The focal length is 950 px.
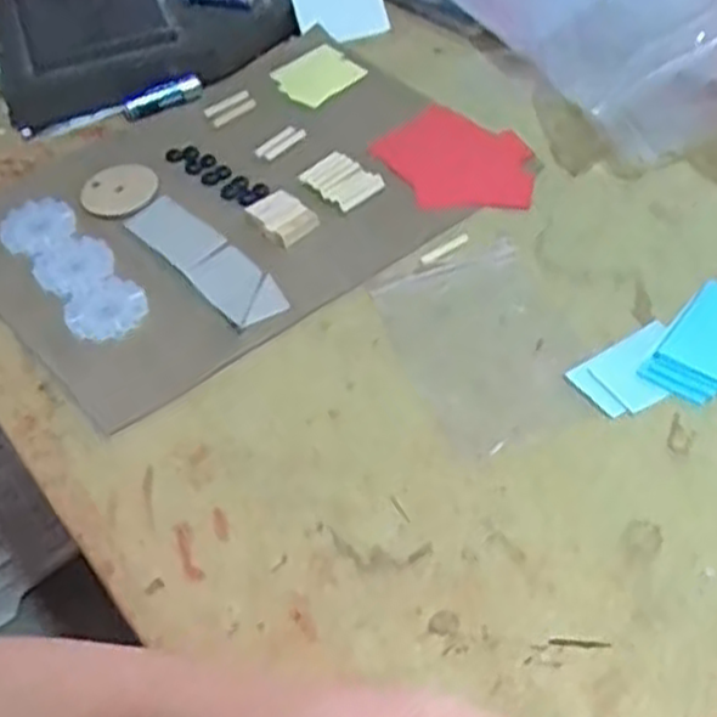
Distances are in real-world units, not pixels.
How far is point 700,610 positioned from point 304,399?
0.188 metres

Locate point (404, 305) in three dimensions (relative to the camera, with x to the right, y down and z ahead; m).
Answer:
(0.022, -0.026, 0.464)

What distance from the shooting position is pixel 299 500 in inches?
15.45

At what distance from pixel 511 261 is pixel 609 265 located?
50 millimetres

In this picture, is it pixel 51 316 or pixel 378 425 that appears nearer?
pixel 378 425

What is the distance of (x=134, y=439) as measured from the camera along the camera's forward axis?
42.0cm

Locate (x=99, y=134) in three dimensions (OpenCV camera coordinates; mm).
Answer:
(-160, -139, 594)

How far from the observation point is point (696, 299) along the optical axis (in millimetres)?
449

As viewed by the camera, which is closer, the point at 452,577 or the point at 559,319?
the point at 452,577

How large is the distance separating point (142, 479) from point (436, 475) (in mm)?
125

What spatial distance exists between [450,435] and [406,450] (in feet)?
0.069

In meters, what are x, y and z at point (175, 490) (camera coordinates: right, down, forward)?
(-0.077, 0.055, 0.399)

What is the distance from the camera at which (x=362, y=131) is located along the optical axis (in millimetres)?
575

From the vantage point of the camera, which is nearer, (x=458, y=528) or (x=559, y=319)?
(x=458, y=528)

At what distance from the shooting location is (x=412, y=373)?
17.11 inches

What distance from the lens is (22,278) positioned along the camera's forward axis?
1.602ft

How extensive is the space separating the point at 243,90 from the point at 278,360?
23.5 centimetres

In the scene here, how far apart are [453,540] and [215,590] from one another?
0.094m

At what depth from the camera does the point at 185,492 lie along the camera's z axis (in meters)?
0.398

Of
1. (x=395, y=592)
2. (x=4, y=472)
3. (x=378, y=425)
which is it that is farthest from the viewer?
(x=4, y=472)

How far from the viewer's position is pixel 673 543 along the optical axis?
1.192 feet

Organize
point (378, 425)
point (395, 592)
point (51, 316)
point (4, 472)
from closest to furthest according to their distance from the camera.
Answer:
point (395, 592) → point (378, 425) → point (51, 316) → point (4, 472)

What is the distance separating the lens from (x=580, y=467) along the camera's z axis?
39.1 cm
